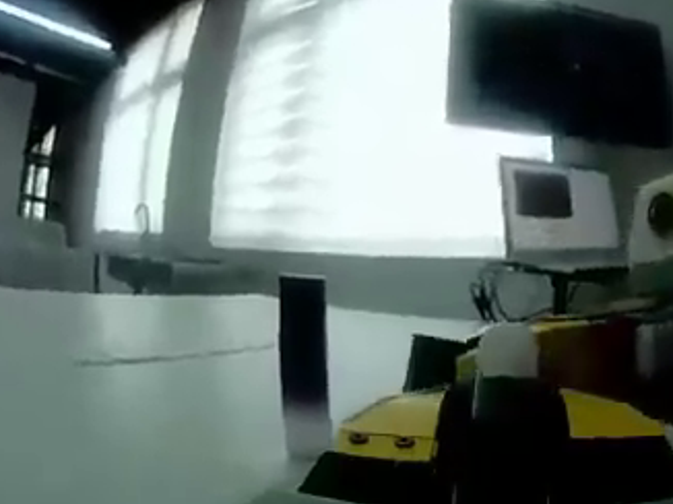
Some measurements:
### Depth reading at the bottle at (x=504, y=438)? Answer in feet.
0.3 feet

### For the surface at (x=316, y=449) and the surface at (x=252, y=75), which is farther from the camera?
the surface at (x=252, y=75)

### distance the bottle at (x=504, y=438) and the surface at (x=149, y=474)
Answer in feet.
0.8 feet

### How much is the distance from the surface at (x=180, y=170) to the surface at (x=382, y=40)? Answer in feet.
5.3 feet

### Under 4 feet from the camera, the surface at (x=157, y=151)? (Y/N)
N

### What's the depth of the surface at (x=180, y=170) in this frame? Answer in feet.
8.9 feet

